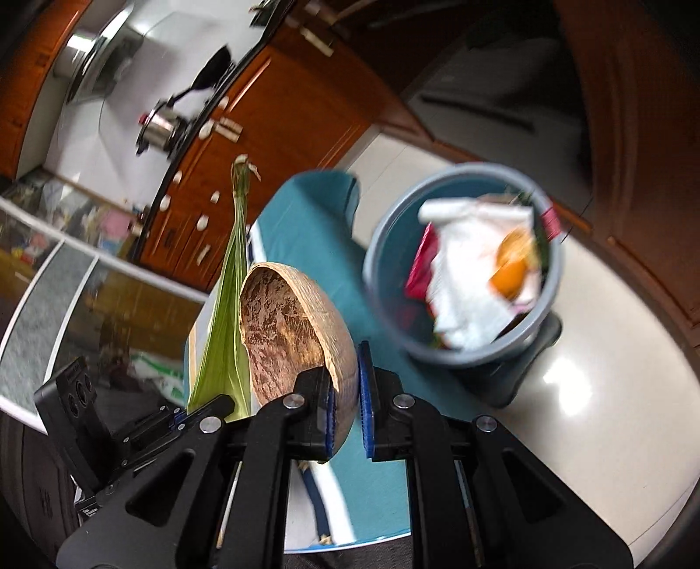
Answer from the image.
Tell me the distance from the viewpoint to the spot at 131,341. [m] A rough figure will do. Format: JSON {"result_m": 1.29}
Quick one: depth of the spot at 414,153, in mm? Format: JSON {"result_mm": 1024}
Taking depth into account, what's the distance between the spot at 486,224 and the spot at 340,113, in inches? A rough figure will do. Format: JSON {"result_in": 45}
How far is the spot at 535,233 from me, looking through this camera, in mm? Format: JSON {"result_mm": 204}
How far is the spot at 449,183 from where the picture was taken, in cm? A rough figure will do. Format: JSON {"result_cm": 31}
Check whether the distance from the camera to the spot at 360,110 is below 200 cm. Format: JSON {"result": true}
